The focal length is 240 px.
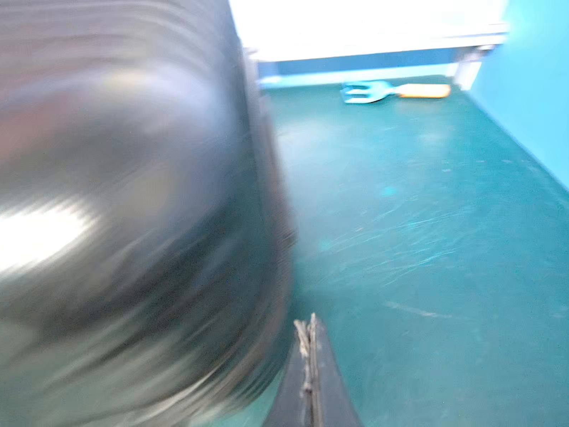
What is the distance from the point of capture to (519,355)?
0.198m

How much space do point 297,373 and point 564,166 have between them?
486 mm

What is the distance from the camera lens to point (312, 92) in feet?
1.716

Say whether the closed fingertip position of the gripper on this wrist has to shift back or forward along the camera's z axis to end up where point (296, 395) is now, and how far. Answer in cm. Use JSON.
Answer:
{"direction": "back", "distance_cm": 2.8}

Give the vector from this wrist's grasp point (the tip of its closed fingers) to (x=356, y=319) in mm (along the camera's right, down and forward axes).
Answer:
(62, 47, 133)

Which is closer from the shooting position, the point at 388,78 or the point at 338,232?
the point at 338,232

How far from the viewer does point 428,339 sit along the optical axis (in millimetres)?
212

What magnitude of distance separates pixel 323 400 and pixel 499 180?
402 mm

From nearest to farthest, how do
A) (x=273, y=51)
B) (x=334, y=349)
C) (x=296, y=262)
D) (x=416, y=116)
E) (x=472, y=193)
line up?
(x=334, y=349) → (x=296, y=262) → (x=472, y=193) → (x=416, y=116) → (x=273, y=51)

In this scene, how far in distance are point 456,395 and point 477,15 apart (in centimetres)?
62.2

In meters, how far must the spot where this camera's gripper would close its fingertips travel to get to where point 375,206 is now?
0.248

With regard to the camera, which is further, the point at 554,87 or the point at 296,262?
the point at 554,87

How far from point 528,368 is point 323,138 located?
0.360 m

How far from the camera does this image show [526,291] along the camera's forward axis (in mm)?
228

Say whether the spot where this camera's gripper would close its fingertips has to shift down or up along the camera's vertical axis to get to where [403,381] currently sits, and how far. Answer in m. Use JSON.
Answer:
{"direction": "down", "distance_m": 0.083}

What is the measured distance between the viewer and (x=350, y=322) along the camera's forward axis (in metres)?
0.228

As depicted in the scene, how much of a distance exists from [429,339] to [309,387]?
7.79 inches

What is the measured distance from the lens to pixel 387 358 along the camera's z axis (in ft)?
0.680

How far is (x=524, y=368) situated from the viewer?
0.193 metres

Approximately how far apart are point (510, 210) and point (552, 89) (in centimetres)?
22.5

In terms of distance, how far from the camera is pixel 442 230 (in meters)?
0.276

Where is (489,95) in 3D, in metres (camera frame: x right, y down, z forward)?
(0.424, -0.227, 0.455)

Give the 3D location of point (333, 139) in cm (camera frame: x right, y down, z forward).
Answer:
(8.6, -12.1, 40.8)

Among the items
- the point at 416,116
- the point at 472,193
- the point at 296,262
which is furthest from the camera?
the point at 416,116

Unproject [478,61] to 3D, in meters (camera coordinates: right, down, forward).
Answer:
(0.421, -0.308, 0.478)

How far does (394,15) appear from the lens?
0.462 m
